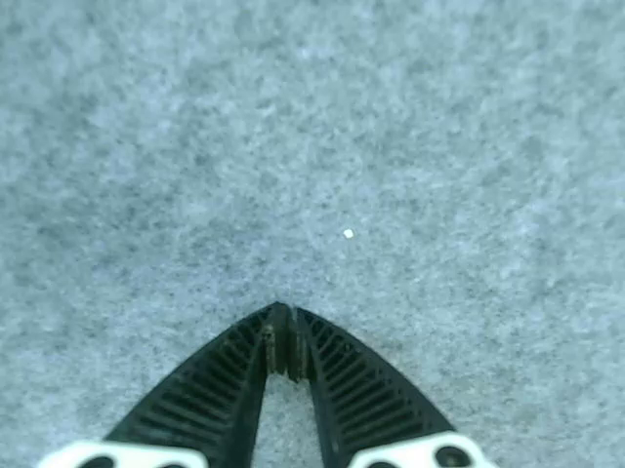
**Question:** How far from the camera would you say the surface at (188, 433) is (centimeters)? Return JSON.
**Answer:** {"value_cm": 8.1}

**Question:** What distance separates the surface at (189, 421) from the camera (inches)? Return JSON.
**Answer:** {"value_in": 3.3}

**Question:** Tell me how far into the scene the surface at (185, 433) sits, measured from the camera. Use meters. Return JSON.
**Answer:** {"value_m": 0.081}

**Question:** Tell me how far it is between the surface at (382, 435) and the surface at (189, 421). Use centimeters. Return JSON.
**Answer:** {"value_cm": 3.6}

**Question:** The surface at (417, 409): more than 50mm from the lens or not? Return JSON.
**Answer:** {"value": true}

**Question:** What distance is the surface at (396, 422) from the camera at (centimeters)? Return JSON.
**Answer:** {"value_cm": 8.4}

